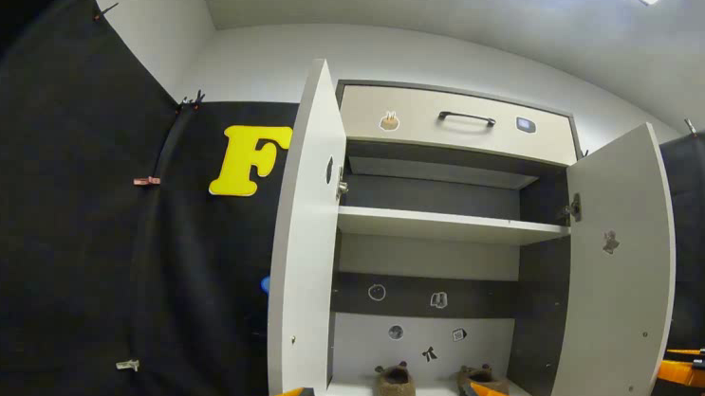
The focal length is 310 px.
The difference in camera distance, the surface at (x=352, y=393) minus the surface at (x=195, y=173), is -0.459 meters.
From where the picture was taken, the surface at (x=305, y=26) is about 1.937 meters away.
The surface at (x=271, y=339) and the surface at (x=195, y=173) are 0.972 meters apart.
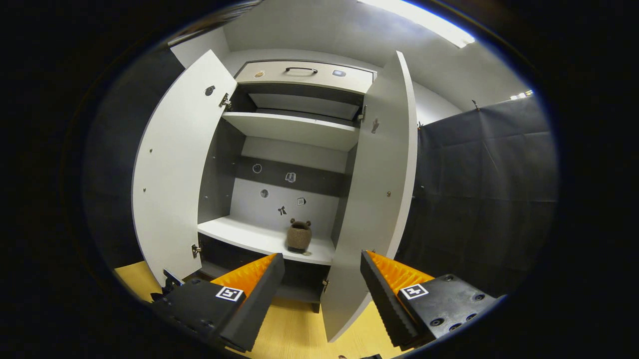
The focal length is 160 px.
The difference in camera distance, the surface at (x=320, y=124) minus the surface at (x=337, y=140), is -0.132 meters.
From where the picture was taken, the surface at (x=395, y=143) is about 0.226 meters away.
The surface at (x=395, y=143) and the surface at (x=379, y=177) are 0.074 meters apart.
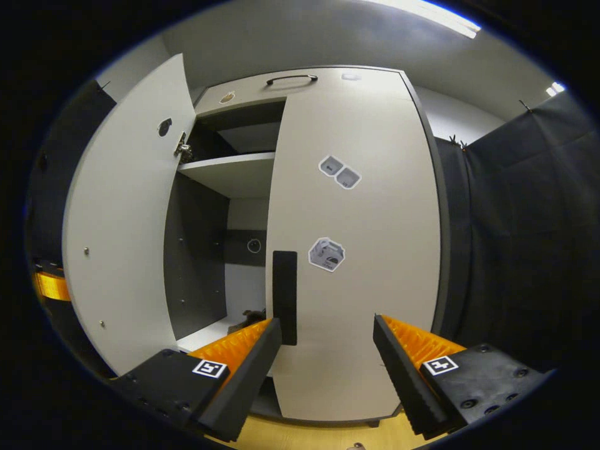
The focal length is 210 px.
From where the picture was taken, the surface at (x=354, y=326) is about 0.227 meters away.
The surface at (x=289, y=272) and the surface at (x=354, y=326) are 0.122 meters apart.
